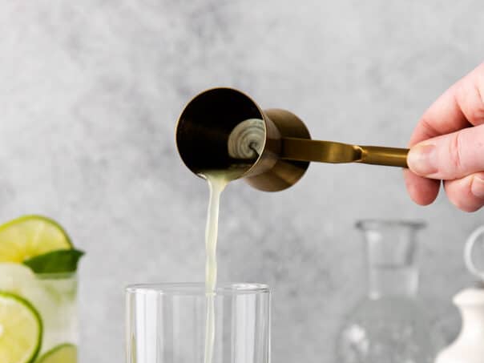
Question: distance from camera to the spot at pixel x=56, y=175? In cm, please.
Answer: about 103.2 cm

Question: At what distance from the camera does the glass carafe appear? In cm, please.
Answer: about 100.4 cm

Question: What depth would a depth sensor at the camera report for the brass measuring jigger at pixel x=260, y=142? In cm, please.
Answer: about 79.2 cm

